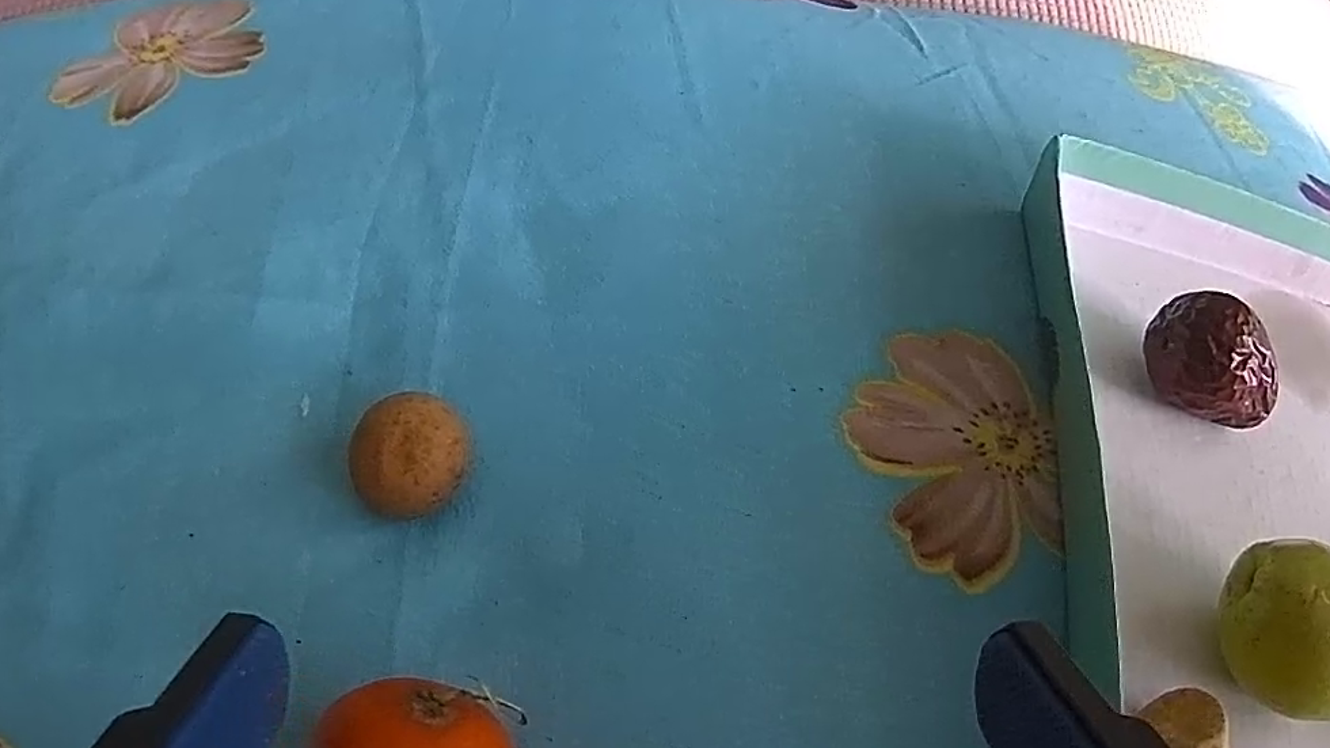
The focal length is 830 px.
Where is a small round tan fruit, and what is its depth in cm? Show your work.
Location: (410, 452)
Opposite edges: (409, 391), (409, 517)
Apparent size = 517 - 391 = 126 px
Physical size: about 2.6 cm
Depth = focal length * physical size / apparent size = 830 * 2.6 / 126 = 17.1 cm
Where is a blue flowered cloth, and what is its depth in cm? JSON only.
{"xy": [11, 367], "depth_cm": 18.2}
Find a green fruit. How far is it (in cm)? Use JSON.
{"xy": [1307, 642], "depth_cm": 12.3}
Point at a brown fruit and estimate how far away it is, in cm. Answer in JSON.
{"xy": [1209, 354], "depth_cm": 17.2}
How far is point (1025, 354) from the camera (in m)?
0.207
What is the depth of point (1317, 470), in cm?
18.4
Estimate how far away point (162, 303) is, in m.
0.198
